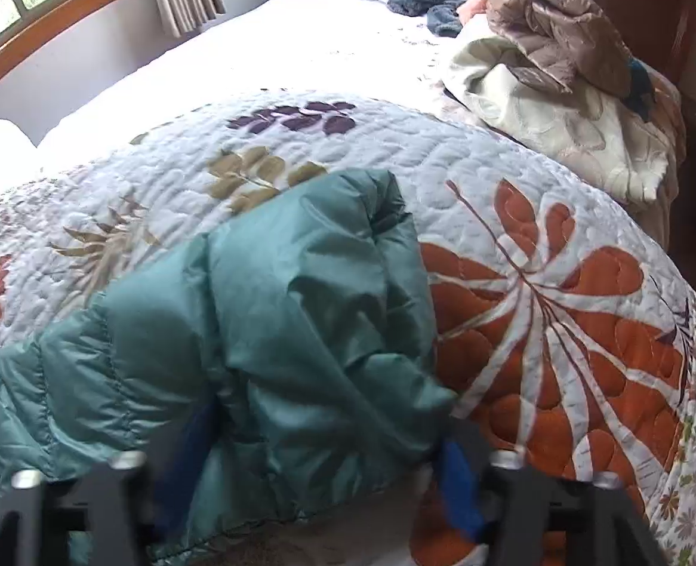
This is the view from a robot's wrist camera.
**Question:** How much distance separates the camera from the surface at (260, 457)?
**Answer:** 96 mm

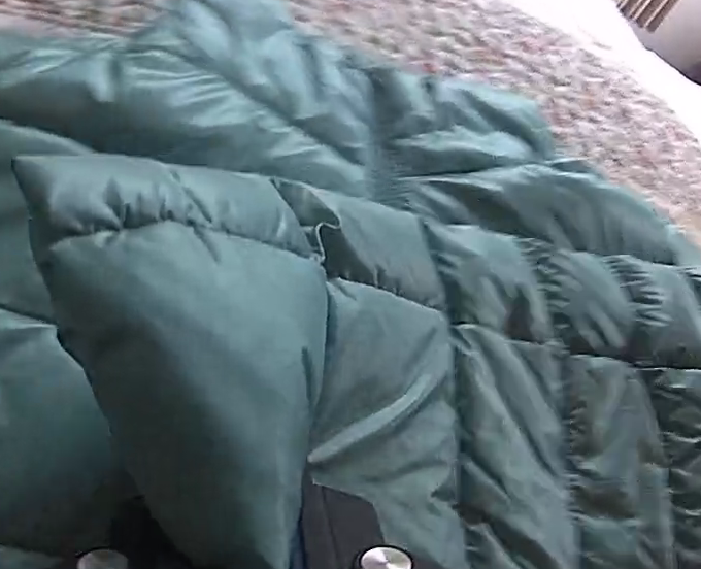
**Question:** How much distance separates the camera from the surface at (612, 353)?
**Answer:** 200 mm

